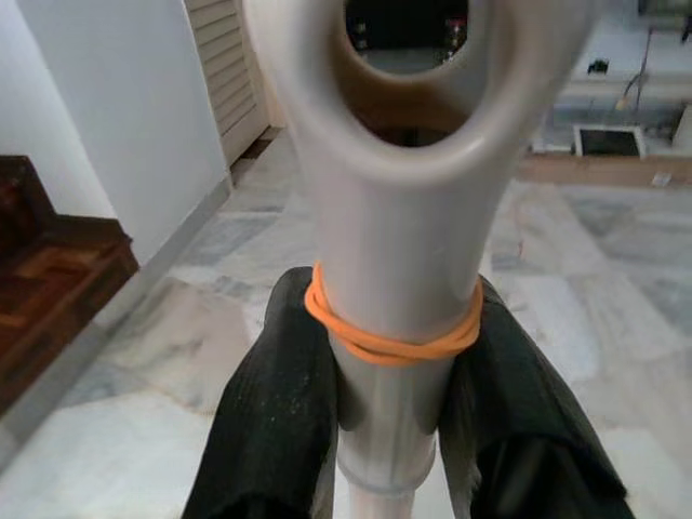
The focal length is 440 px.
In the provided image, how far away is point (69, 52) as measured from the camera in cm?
92.3

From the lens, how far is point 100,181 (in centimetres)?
101.6

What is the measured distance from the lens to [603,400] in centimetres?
87.6

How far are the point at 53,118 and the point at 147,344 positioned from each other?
537 mm

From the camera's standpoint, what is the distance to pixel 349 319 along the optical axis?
2.42 inches

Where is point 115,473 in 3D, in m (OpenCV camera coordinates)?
(-0.437, 0.401, 0.817)

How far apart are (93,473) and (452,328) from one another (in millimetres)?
985

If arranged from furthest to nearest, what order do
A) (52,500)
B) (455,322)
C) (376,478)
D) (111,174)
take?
1. (111,174)
2. (52,500)
3. (376,478)
4. (455,322)

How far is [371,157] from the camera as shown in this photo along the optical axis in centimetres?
6.5

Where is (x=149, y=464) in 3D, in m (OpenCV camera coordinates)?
(-0.376, 0.388, 0.825)

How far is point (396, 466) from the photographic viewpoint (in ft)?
0.297

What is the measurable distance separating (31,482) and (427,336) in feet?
3.431

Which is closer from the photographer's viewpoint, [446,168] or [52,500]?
[446,168]

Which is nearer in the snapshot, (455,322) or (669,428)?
(455,322)

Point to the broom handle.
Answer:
[395, 216]

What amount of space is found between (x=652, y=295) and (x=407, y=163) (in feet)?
4.146

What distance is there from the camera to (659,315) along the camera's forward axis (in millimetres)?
1035

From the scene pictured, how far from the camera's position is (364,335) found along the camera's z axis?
0.203 ft
